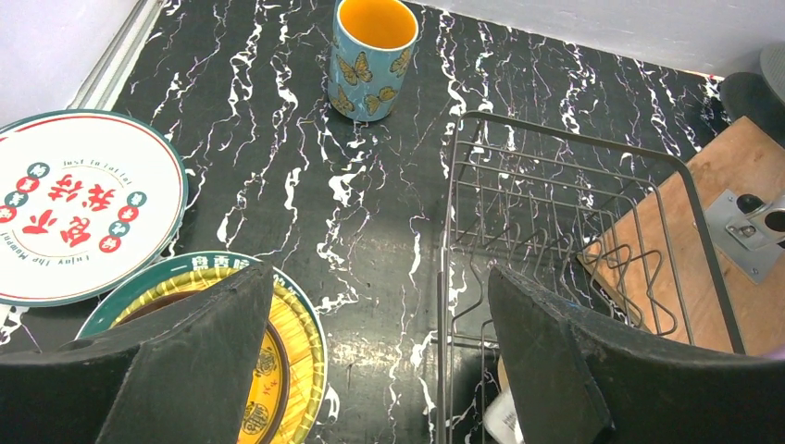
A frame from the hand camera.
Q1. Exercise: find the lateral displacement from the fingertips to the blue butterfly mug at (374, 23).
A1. left: 1.0 centimetres

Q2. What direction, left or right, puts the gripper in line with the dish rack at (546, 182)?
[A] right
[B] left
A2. [A]

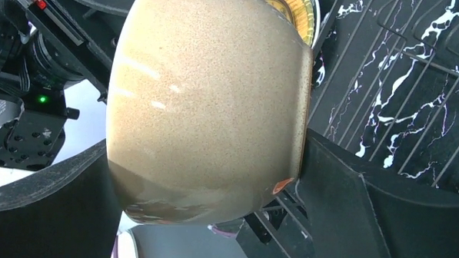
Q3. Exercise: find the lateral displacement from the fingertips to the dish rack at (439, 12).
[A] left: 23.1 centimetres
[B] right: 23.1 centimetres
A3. [B]

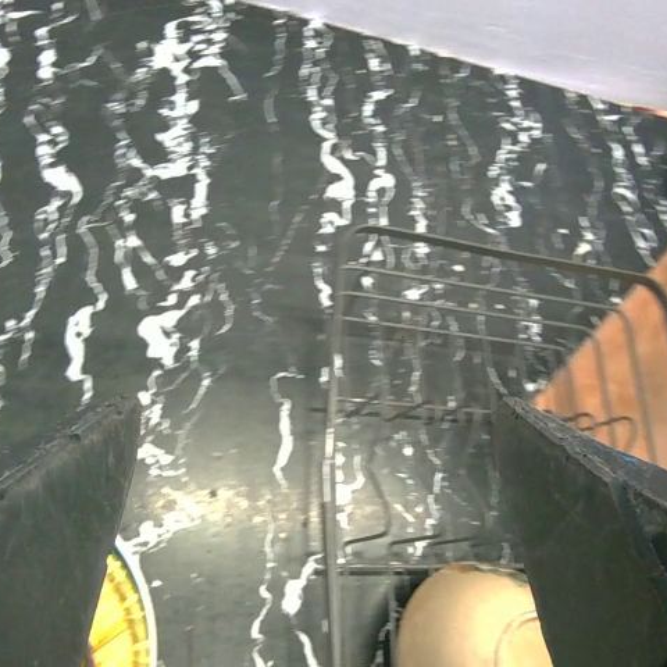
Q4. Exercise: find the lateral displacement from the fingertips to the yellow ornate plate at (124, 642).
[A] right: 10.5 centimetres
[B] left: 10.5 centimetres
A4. [B]

